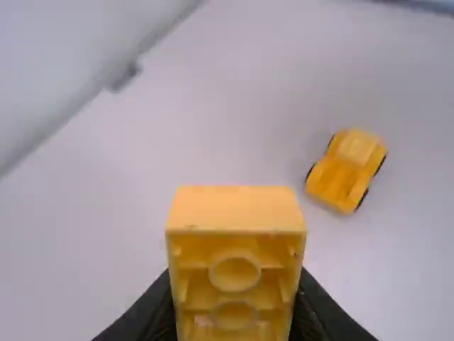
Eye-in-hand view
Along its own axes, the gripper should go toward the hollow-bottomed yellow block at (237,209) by 0.00 m to the right and 0.03 m up.
